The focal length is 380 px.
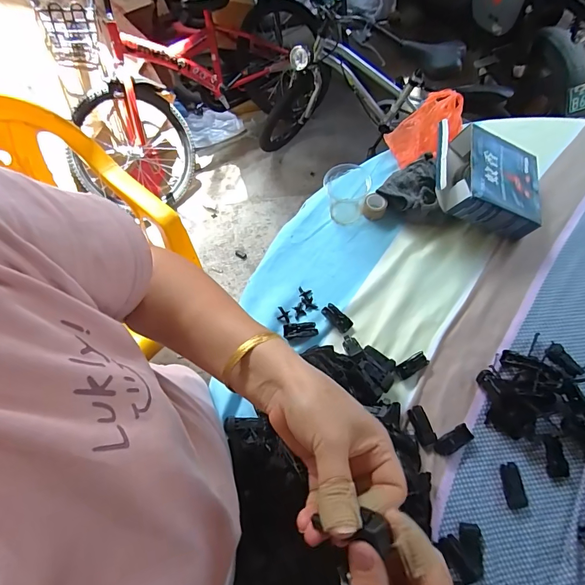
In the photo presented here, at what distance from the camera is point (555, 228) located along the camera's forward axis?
62.9 centimetres

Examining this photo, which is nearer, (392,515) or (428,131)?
(392,515)

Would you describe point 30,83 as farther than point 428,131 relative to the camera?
Yes

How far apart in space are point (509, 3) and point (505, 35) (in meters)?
0.118

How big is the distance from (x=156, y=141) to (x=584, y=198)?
160.0 cm

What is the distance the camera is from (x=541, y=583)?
0.422m

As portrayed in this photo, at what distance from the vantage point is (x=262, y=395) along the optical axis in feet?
0.913

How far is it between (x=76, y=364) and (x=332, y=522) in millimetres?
159

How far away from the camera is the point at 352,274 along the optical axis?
0.597m

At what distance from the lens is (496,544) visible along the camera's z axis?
44.0 centimetres

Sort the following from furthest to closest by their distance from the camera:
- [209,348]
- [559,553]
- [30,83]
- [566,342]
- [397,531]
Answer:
[30,83]
[566,342]
[559,553]
[209,348]
[397,531]

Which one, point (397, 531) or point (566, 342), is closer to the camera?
point (397, 531)

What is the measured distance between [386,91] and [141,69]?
105.9 centimetres

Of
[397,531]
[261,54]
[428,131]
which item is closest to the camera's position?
[397,531]

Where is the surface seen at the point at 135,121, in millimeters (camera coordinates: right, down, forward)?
(-676, -736, 1650)

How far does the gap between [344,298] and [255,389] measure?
0.318 m

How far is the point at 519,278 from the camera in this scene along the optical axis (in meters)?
0.586

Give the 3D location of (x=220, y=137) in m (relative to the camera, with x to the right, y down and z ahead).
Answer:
(-0.377, -0.816, 2.010)

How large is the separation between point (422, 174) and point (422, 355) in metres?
0.292

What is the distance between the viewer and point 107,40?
1.492 m

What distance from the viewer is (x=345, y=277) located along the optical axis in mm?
595

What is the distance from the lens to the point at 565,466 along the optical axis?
467mm

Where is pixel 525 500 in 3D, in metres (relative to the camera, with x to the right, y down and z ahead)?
(0.276, 0.245, 0.453)
